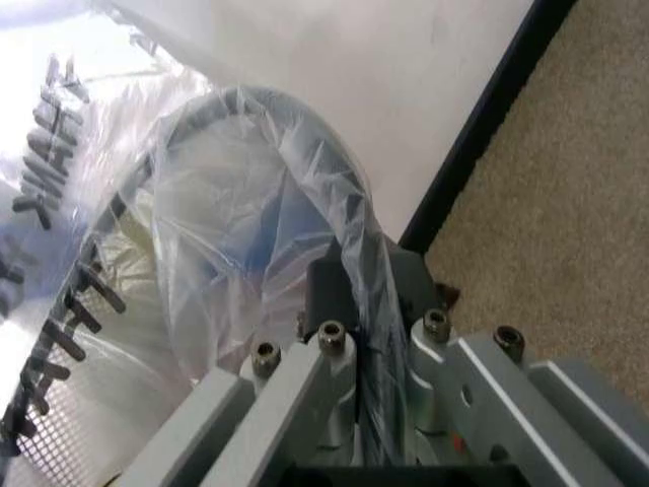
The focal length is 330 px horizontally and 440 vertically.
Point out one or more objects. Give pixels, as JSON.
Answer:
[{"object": "bag film", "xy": [355, 253]}]

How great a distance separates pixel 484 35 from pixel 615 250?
24.2 centimetres

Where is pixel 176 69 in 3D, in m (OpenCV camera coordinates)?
(-0.117, -0.107, 0.265)

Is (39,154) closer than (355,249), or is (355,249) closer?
(355,249)

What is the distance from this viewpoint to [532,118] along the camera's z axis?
431 millimetres

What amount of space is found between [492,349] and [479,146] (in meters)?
0.45

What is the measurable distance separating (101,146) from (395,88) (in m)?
0.32

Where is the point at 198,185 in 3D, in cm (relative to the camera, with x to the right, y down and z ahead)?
(-6.1, -2.3, 16.2)

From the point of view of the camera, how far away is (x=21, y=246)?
0.988 feet

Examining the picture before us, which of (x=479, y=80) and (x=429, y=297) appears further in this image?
(x=479, y=80)

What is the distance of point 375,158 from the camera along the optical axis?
428mm

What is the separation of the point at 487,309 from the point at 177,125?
1.285 ft

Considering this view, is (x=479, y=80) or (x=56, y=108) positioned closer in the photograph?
(x=56, y=108)

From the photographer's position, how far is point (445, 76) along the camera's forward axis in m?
0.42

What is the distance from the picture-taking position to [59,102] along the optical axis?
26.2 cm

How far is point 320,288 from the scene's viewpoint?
0.11 m

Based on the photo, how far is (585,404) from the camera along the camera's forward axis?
6.6 centimetres

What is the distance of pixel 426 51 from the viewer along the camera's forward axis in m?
0.40
